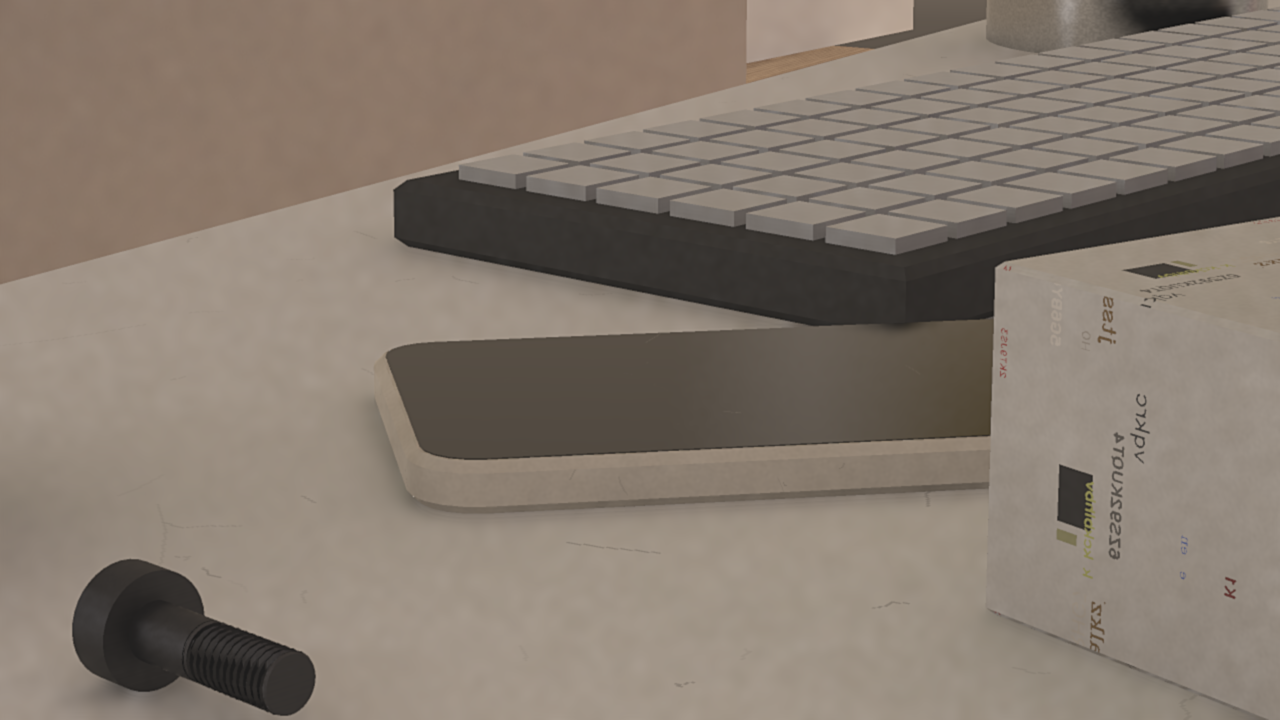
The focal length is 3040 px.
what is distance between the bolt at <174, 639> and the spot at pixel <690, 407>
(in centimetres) 13
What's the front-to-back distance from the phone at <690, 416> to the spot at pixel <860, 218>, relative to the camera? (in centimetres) 10
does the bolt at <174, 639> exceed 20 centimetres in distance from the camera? yes
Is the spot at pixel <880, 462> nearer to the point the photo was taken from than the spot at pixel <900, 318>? yes
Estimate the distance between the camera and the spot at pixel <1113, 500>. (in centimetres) 38
